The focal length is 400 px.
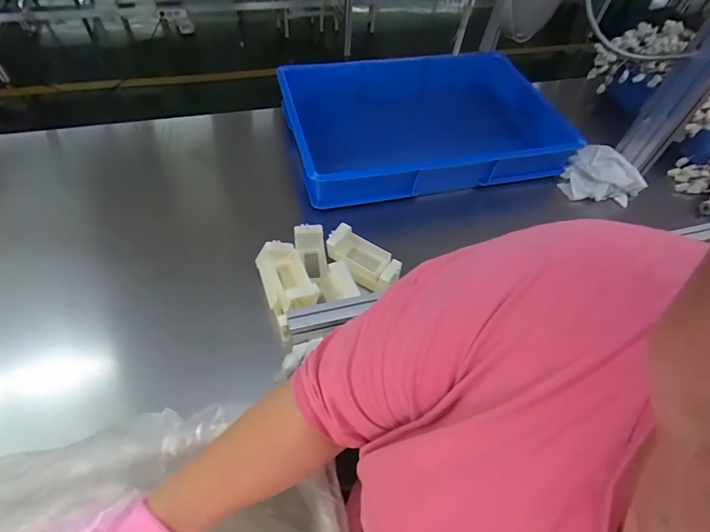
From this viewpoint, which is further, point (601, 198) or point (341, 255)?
point (601, 198)

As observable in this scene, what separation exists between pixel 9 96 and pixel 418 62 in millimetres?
2283

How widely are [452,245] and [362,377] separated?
0.745 meters

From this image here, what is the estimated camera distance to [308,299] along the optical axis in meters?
0.607

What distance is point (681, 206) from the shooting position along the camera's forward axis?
92.0 cm

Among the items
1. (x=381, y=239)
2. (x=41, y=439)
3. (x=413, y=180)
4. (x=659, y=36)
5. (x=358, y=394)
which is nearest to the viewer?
(x=358, y=394)

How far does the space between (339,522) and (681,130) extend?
1044 millimetres

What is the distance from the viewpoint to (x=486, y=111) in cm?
108.5

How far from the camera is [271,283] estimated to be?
0.653 m

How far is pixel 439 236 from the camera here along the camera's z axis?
0.956 m

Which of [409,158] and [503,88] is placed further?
[409,158]

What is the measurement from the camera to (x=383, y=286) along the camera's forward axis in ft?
2.261

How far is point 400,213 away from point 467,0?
7.141 ft

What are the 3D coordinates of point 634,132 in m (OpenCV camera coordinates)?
(0.619, -0.296, 0.894)

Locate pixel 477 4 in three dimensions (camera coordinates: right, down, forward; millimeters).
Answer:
(738, -1572, 2425)

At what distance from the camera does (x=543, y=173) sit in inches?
35.76

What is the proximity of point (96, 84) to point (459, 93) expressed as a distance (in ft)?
7.322

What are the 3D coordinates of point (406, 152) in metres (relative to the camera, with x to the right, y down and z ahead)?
(0.165, -0.362, 1.287)

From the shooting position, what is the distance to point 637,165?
35.74 inches

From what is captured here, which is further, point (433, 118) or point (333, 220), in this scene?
point (433, 118)

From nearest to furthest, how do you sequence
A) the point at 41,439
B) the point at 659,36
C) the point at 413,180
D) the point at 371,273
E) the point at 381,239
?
the point at 371,273
the point at 413,180
the point at 381,239
the point at 659,36
the point at 41,439

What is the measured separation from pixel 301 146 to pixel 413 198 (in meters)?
0.257

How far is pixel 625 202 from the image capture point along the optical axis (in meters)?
0.906
